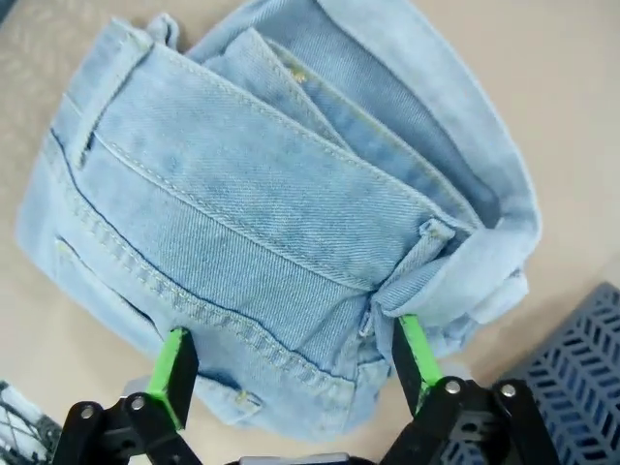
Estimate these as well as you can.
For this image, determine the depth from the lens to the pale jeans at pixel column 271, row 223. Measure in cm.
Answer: 11.9 centimetres
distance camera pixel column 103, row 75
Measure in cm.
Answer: 11.1 centimetres
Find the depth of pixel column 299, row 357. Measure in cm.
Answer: 13.4 centimetres
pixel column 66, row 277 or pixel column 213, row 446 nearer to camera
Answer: pixel column 66, row 277
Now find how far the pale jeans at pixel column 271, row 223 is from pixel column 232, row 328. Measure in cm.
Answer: 4.4 centimetres
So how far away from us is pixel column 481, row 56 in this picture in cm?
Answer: 14.9 centimetres
